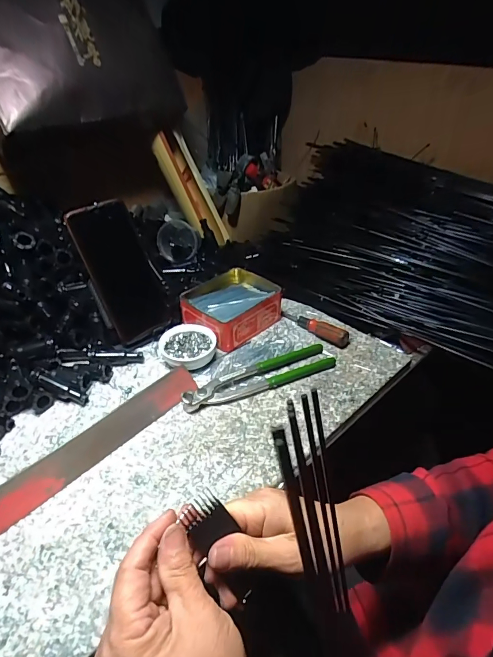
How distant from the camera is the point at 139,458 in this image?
0.395 m

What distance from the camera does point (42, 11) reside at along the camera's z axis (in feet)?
1.807

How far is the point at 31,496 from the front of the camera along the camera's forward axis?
35.3 centimetres

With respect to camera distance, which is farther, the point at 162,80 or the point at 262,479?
the point at 162,80

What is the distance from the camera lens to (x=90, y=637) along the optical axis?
26.4 centimetres

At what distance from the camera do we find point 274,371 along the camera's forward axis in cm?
50.0

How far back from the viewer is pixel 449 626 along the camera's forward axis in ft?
0.764

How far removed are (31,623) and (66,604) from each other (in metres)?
0.026

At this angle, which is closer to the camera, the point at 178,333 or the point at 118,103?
the point at 178,333

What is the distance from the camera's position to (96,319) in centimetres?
51.6

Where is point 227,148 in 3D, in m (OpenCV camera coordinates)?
(-0.035, -0.334, 0.801)

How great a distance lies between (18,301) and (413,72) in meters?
0.697

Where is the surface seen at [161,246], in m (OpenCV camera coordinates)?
(-0.146, -0.134, 0.698)

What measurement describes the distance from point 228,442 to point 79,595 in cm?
18.8

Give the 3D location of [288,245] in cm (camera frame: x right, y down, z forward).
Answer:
(7.0, -12.9, 66.5)

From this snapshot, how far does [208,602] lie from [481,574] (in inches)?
6.83

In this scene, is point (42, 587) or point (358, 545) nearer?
point (358, 545)

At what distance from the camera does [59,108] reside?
560 mm

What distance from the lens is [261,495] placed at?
0.263m

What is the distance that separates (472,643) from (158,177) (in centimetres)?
78.0

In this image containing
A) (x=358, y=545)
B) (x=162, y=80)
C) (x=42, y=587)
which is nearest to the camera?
(x=358, y=545)

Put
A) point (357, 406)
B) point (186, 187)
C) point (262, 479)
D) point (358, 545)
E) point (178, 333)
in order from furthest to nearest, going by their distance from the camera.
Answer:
1. point (186, 187)
2. point (178, 333)
3. point (357, 406)
4. point (262, 479)
5. point (358, 545)

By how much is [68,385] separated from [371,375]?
1.218 ft
